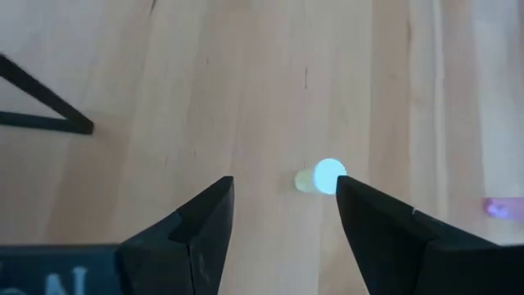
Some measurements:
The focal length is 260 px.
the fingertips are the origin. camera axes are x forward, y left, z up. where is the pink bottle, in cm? (16.5, -24.0, -5.0)
